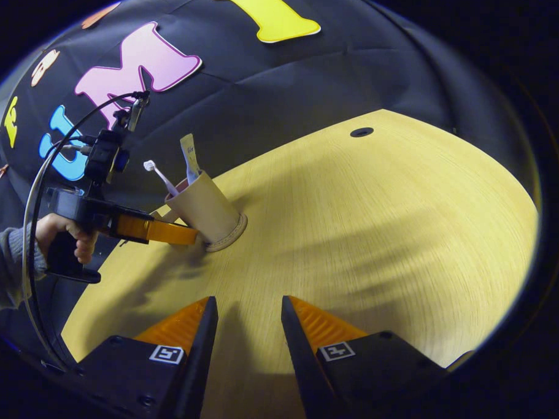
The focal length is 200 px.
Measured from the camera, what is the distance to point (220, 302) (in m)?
0.197

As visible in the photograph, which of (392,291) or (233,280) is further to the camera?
(233,280)

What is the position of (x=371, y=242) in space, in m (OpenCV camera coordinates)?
(0.091, 0.035, 0.175)

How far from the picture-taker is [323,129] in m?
0.501

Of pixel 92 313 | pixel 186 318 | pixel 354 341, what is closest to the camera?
pixel 354 341

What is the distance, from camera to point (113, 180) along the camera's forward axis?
1.694ft

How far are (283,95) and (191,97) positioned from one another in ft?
0.765

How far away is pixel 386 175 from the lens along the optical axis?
0.237 metres

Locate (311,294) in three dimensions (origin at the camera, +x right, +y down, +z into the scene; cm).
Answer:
(3.2, 8.5, 16.2)

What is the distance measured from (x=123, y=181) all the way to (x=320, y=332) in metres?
0.750

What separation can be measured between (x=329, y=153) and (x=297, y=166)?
73mm

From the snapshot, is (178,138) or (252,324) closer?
(252,324)

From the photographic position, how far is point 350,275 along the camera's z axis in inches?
6.25

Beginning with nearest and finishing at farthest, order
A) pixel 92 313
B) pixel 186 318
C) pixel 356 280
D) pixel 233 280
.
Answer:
pixel 186 318
pixel 356 280
pixel 233 280
pixel 92 313

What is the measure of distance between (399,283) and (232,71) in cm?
53.8

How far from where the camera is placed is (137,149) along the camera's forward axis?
46.0 centimetres

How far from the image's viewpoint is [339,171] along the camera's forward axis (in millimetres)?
302

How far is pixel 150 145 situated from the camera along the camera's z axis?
1.516ft

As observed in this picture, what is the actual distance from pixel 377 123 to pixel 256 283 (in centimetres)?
44.9

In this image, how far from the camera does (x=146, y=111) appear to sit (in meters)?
0.383

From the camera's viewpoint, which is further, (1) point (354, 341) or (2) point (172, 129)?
(2) point (172, 129)

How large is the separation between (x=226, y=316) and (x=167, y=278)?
175 mm

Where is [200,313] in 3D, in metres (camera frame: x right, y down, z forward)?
(-0.052, 0.084, 0.113)
